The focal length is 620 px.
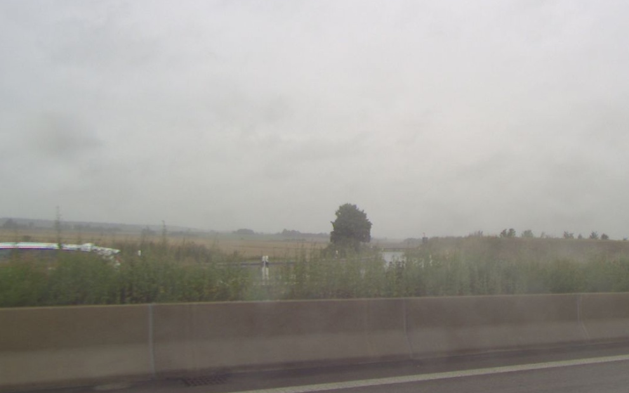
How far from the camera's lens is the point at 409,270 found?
9463 mm

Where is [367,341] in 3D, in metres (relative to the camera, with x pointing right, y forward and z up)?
(0.73, 8.41, -1.91)

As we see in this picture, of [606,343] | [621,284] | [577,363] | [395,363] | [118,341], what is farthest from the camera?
[621,284]

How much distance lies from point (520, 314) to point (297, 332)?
3868mm

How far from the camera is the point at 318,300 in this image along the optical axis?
27.4 feet

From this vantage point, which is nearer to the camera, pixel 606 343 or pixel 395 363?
pixel 395 363

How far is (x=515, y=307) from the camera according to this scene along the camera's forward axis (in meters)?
9.71

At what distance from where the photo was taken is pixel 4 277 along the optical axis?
7216mm

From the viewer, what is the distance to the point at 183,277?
26.3 ft

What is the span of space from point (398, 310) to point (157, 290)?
329cm

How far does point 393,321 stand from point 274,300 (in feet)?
5.93

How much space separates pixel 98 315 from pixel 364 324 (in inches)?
136

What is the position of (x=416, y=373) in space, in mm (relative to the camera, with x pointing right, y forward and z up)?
(1236, 7344, -2047)

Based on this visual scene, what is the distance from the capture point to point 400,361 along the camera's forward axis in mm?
8542

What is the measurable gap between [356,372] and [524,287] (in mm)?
3874

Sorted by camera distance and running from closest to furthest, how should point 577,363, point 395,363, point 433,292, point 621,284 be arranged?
point 577,363
point 395,363
point 433,292
point 621,284

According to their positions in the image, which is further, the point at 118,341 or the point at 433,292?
the point at 433,292

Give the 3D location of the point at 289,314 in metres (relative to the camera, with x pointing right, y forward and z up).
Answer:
(-0.33, 8.13, -1.48)

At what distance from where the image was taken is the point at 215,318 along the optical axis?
7720 mm

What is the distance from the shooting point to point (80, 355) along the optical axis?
701 cm

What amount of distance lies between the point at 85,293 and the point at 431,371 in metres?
4.21

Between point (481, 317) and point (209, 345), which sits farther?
point (481, 317)

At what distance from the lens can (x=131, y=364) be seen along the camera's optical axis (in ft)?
23.6
